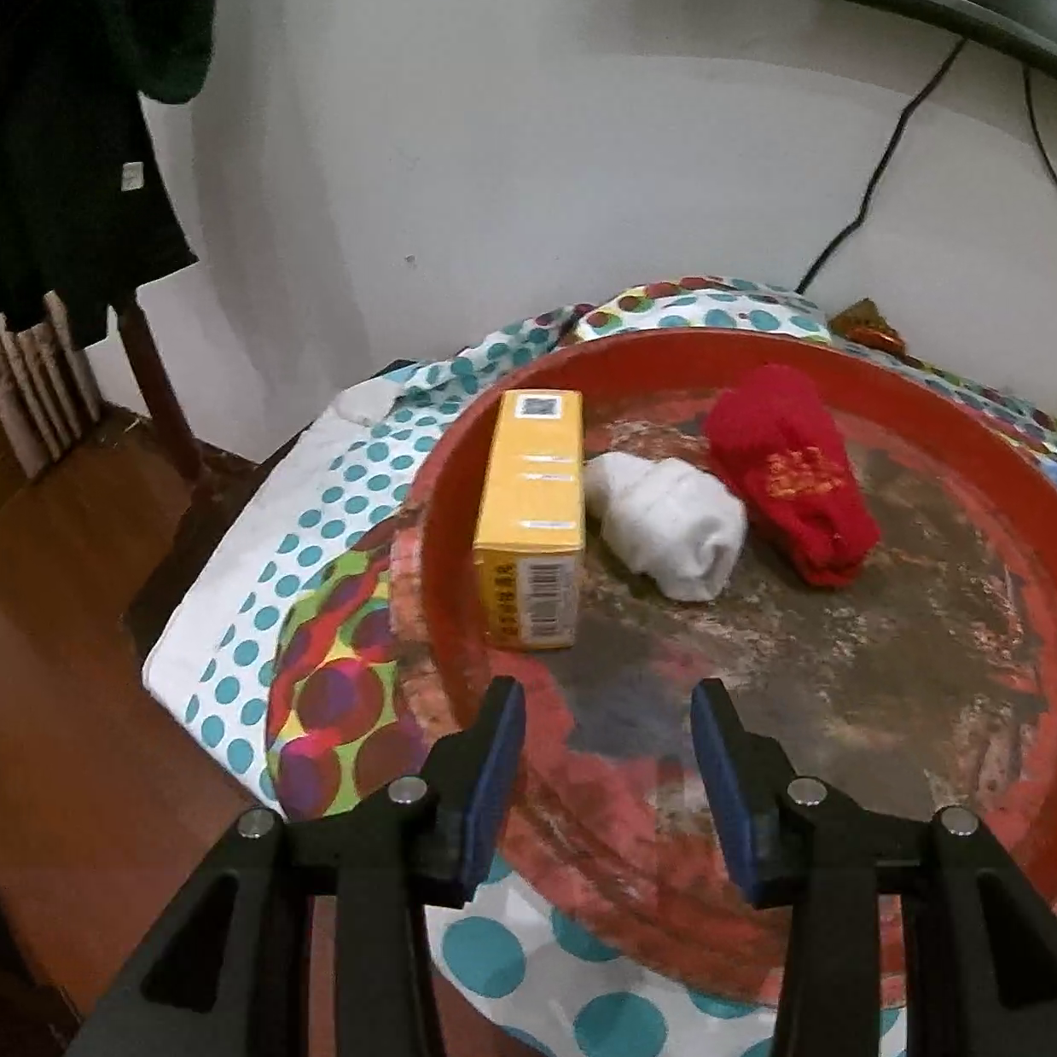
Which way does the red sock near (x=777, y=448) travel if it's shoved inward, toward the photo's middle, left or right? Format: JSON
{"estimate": "left"}
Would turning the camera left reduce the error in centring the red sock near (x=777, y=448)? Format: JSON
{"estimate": "no"}
